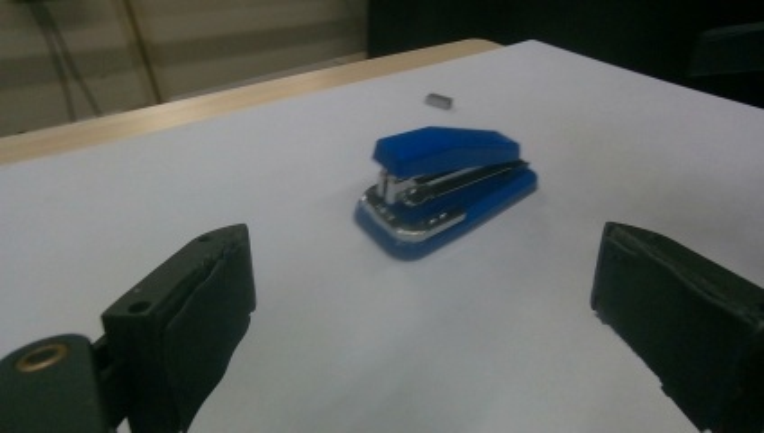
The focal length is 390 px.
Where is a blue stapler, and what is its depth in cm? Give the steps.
Position in the image: (454, 175)
Edges: (358, 224), (504, 138)
Size in pixels = √((504 − 358)² + (224 − 138)²) = 169 px
Physical size ≈ 11.2 cm
Depth = focal length × physical size / size in pixels = 390 × 11.2 / 169 = 25.8 cm
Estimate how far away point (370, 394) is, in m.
0.164
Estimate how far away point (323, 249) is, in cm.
22.7
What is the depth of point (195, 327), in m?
0.068
